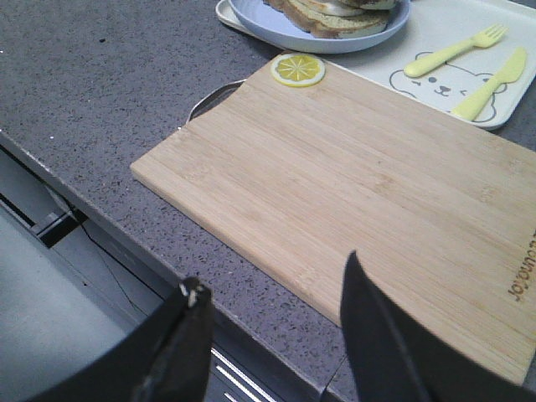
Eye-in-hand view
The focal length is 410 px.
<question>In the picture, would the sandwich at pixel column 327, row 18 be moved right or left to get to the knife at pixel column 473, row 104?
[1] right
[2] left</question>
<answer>[1]</answer>
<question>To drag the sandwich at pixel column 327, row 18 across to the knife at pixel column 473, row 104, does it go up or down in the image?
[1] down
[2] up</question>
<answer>[1]</answer>
